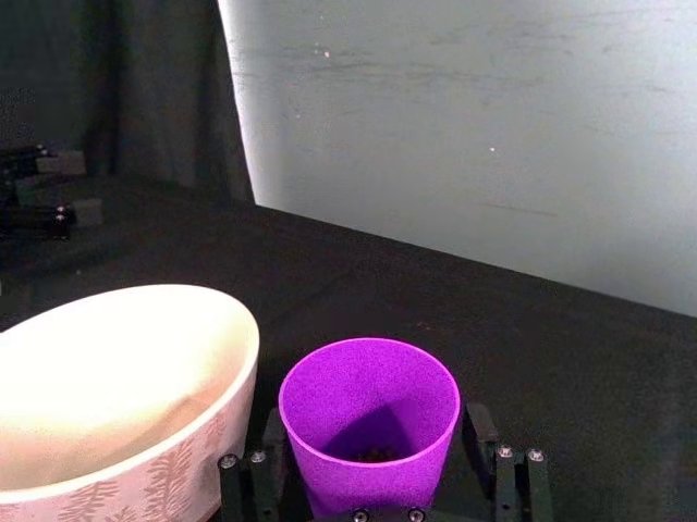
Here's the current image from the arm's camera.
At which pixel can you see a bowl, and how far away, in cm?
(109, 436), 23.0 cm
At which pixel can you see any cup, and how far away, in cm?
(367, 420), 16.9 cm
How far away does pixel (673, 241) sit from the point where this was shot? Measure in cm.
Approx. 57.0 cm
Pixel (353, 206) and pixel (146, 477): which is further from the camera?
Pixel (353, 206)
